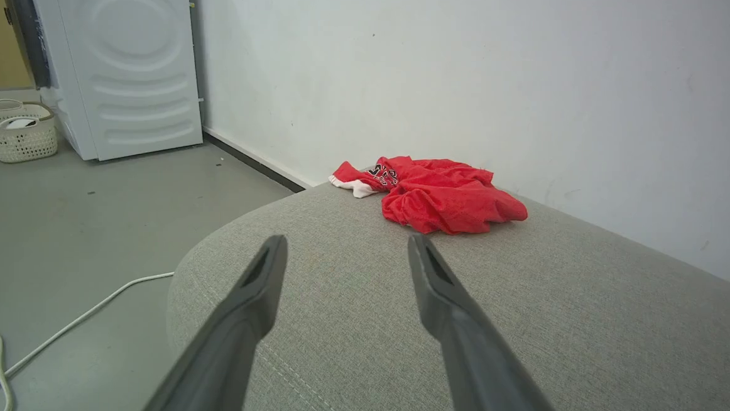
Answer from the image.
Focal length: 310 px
Input: Which would the camera see as farther away: the spot at pixel (41,87) or the spot at pixel (691,76)?
a. the spot at pixel (41,87) b. the spot at pixel (691,76)
Output: a
Input: Which would the camera see as farther away: the spot at pixel (187,87) or the spot at pixel (642,98)?
a. the spot at pixel (642,98) b. the spot at pixel (187,87)
Output: b
Input: Which would the camera see as farther away: the spot at pixel (580,147) or the spot at pixel (681,275)?
a. the spot at pixel (580,147) b. the spot at pixel (681,275)
Output: a
